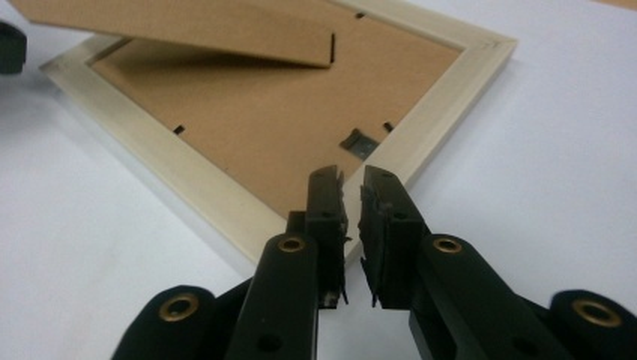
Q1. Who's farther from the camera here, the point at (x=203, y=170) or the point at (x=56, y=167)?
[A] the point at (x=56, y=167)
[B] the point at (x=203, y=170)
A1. [A] the point at (x=56, y=167)

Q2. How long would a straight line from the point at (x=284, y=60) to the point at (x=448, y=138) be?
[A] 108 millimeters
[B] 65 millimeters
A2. [A] 108 millimeters

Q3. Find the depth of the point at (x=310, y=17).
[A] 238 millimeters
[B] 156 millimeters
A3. [A] 238 millimeters

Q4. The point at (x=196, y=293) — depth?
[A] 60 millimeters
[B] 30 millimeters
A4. [A] 60 millimeters

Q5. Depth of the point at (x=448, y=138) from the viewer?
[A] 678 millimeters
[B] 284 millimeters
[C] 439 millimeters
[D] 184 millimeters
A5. [D] 184 millimeters

